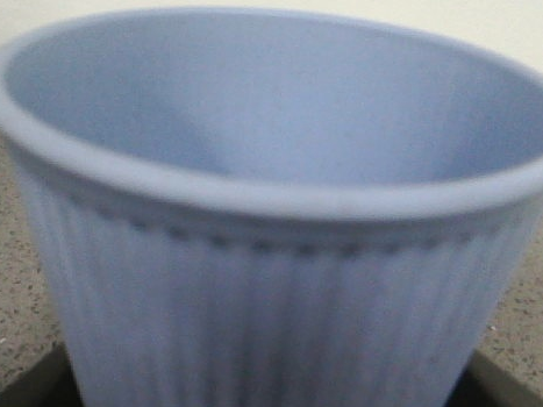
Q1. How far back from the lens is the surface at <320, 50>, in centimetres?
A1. 10.6 centimetres

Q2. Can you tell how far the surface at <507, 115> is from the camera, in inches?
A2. 3.4 inches

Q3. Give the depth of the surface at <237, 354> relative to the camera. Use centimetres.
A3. 6.1 centimetres

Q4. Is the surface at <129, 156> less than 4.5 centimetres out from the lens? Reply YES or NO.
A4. NO

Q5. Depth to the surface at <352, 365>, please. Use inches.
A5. 2.5 inches

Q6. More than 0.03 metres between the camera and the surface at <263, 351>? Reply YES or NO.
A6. YES

